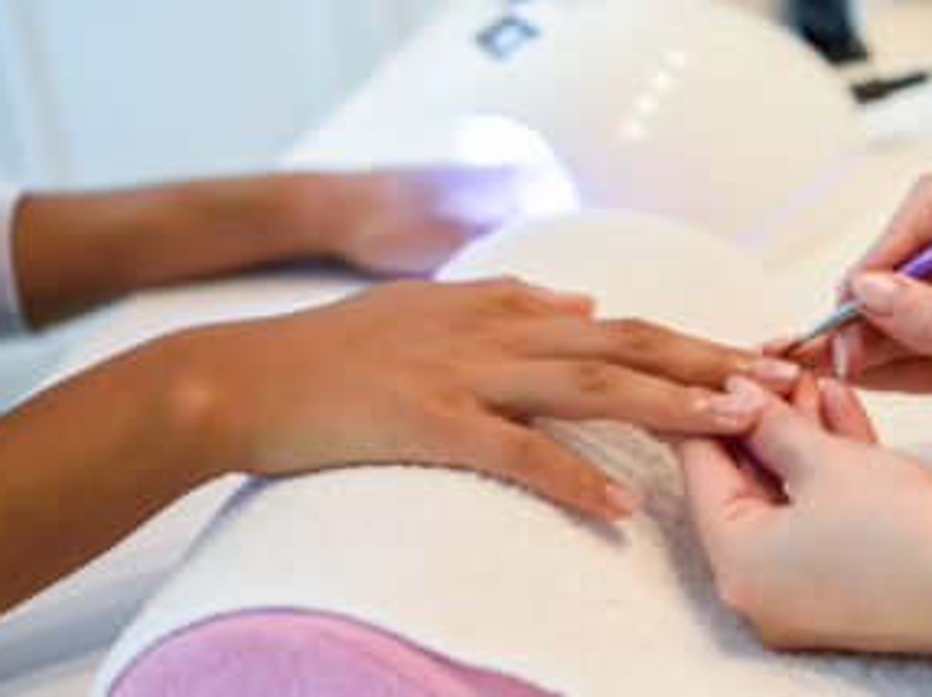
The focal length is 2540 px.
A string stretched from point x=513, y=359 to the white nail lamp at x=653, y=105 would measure 26.8 centimetres.
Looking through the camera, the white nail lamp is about 107.1 centimetres away.
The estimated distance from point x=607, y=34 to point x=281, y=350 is 31.8 centimetres.
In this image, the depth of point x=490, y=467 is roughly 77.5 centimetres.
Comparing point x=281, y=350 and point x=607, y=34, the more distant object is point x=607, y=34.
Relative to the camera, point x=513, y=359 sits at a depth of 82.8 centimetres.
